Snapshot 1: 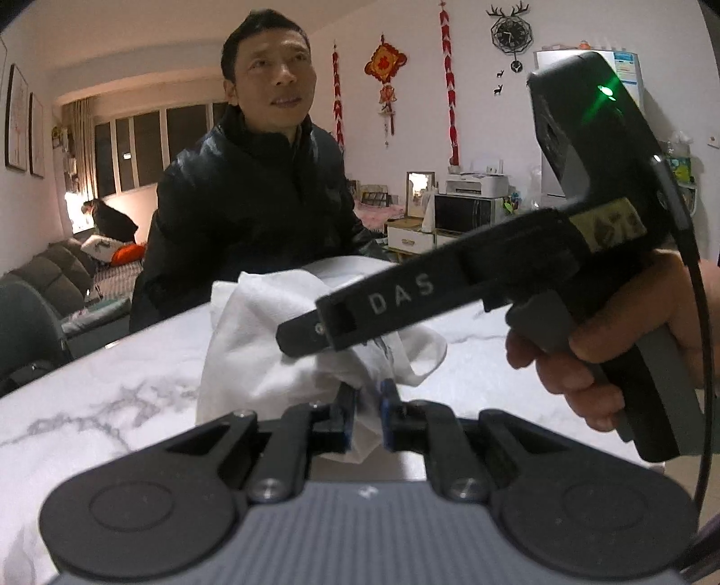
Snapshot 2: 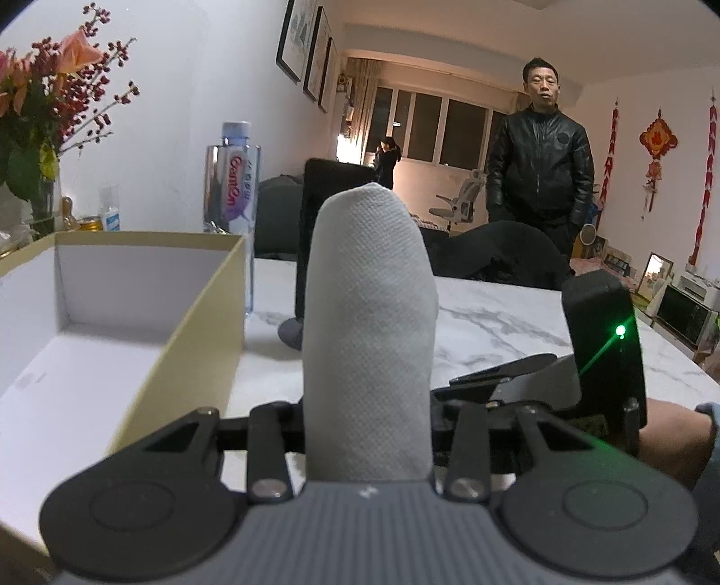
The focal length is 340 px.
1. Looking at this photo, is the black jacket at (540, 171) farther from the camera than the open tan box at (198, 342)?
Yep.
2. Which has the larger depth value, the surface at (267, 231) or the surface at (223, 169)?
surface at (267, 231)
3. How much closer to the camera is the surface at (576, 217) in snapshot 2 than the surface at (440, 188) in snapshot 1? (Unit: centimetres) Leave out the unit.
87
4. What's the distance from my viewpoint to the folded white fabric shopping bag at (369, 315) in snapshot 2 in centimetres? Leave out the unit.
9
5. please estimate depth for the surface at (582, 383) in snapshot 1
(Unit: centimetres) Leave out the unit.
12
